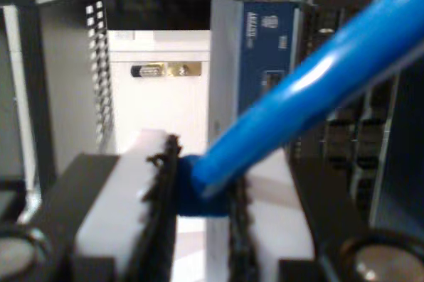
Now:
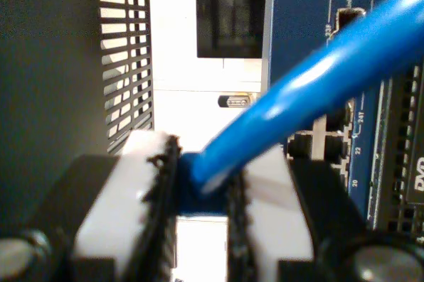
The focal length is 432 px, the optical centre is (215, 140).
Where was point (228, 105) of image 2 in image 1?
[140, 75]
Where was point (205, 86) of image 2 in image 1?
[118, 57]
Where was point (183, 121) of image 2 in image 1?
hidden
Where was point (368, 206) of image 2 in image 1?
hidden
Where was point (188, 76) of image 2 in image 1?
hidden
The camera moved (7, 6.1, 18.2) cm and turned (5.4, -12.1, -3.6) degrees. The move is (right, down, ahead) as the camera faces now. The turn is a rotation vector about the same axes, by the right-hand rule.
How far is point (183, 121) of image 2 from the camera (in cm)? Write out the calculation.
In image 1: hidden, so can't triangulate
Estimated depth ≈ 289.8 cm
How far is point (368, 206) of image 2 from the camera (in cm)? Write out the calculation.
In image 1: hidden, so can't triangulate
Estimated depth ≈ 17.9 cm
